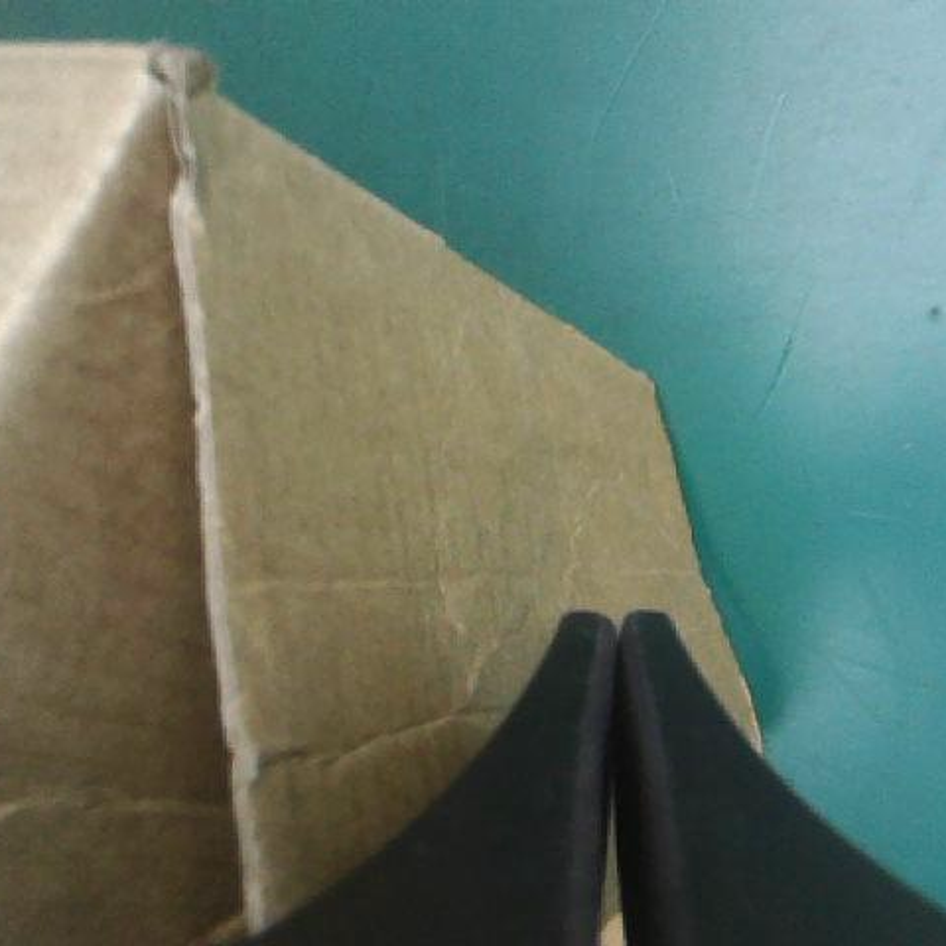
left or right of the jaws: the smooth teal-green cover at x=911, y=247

right

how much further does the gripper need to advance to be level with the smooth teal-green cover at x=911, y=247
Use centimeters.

14.3 cm

